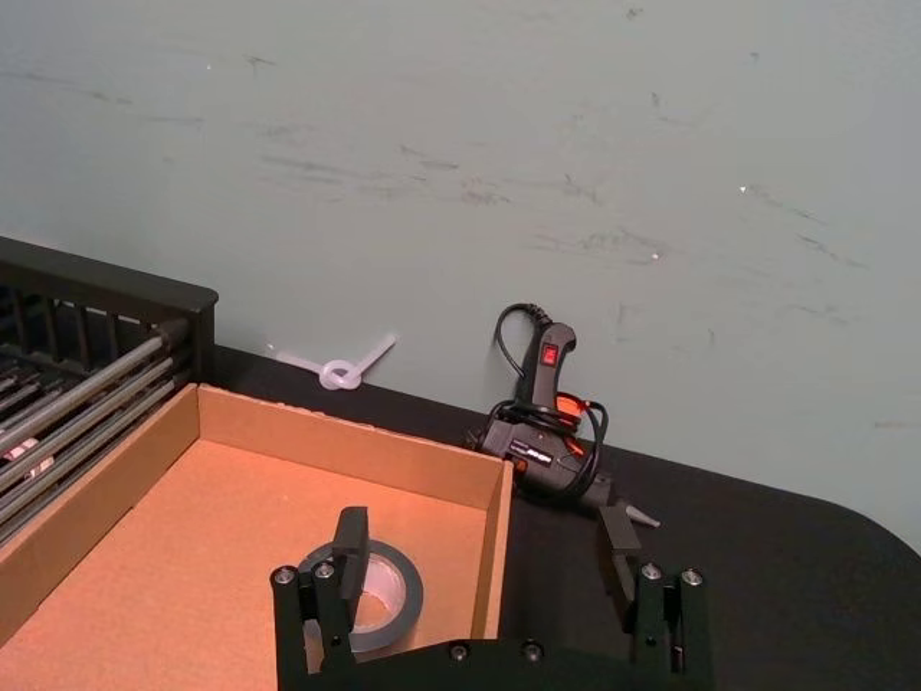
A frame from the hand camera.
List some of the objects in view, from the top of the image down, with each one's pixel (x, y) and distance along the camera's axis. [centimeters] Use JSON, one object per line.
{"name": "white plastic cable tie", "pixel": [334, 375], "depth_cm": 43.1}
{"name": "cardboard box", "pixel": [153, 569], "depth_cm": 27.0}
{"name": "gray tape roll", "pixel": [392, 577], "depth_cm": 27.6}

